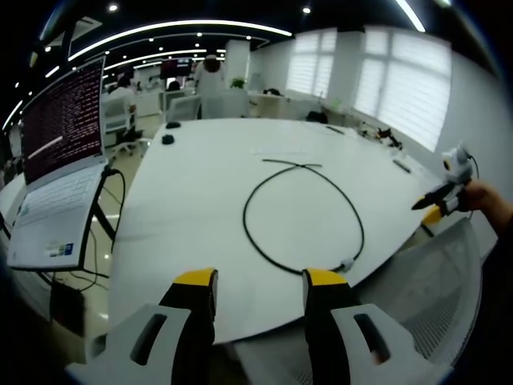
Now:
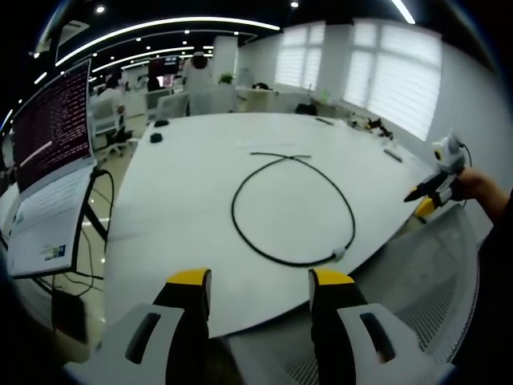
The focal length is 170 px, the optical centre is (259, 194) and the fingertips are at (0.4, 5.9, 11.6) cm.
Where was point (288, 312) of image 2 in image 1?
[296, 321]
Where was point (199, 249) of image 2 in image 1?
[208, 253]
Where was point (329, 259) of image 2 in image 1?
[338, 269]
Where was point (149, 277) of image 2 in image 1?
[156, 277]
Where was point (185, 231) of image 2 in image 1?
[195, 234]
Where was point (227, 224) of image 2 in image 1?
[237, 230]
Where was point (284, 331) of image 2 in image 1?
[292, 339]
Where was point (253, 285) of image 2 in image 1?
[261, 292]
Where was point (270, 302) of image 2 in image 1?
[276, 310]
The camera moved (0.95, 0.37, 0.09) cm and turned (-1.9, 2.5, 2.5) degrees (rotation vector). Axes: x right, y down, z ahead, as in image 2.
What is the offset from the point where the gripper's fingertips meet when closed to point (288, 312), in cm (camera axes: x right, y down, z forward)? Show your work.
Same point in image 1: (296, 321)
Lens distortion: too large to triangulate
Depth ~ 22.5 cm
Right of the camera ~ 4.8 cm
Down from the camera ~ 19.2 cm
From the fingertips = (right, down, depth) - fingertips = (4.8, 19.2, 22.5) - (0.4, 5.9, 11.6) = (4.4, 13.3, 10.9) cm
Between the fingers? no
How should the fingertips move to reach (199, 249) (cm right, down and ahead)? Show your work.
Same point in image 1: (208, 253)
Lens distortion: small
Corrected for the turn = (208, 253) rotated by (1.9, -2.5, -2.5) degrees = (203, 250)
Disparity in x = 203 - 199 = 4 px, too small to triangulate
Depth ~ 29.8 cm
Right of the camera ~ -11.5 cm
Down from the camera ~ 10.4 cm
From the fingertips = (right, down, depth) - fingertips = (-11.5, 10.4, 29.8) - (0.4, 5.9, 11.6) = (-11.9, 4.5, 18.2) cm
Between the fingers? no
